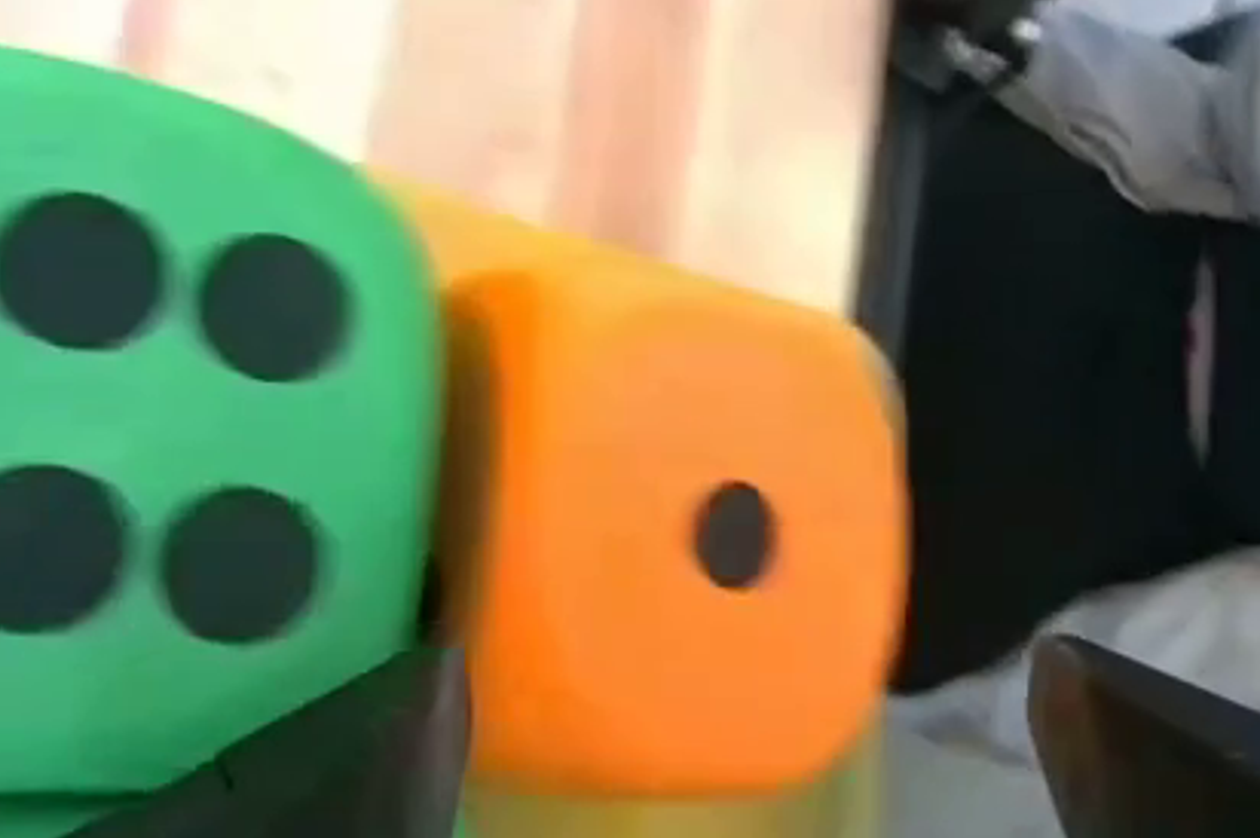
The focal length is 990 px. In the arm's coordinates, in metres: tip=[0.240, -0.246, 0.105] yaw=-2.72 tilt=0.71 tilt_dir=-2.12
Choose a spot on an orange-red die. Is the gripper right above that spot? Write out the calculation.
Orange-red die: at (674, 552)
Where the gripper would land: (606, 644)
Error right in the image ~ 0.011 m
Error up in the image ~ 0.013 m
Image right, in the arm's axes = (cos(yaw), sin(yaw)) = (cos(-2.72), sin(-2.72)) = (-0.912, -0.409)
Image up, in the arm's axes = (-sin(yaw), cos(yaw)) = (0.409, -0.912)
Move = error right * image right + error up * image up = 0.011 * (-0.912, -0.409) + 0.013 * (0.409, -0.912) = (-0.005, -0.016) m
Target = tip + move = (0.240, -0.246) + (-0.005, -0.016) = (0.235, -0.262) m
Length of the move = sqrt((-0.005)**2 + (-0.016)**2) = 0.017 m
Lined up (within 0.02 m)? 0.017 < 0.02, so yes
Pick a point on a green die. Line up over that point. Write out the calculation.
Green die: at (35, 441)
Where the gripper would land: (606, 644)
Error right in the image ~ -0.067 m
Error up in the image ~ 0.024 m
Image right, in the arm's axes = (cos(yaw), sin(yaw)) = (cos(-2.72), sin(-2.72)) = (-0.912, -0.409)
Image up, in the arm's axes = (-sin(yaw), cos(yaw)) = (0.409, -0.912)
Move = error right * image right + error up * image up = -0.067 * (-0.912, -0.409) + 0.024 * (0.409, -0.912) = (0.071, 0.006) m
Target = tip + move = (0.240, -0.246) + (0.071, 0.006) = (0.311, -0.240) m
Length of the move = sqrt(0.071**2 + 0.006**2) = 0.071 m
Lined up before moving (within 0.02 m)? 0.071 >= 0.02, so no
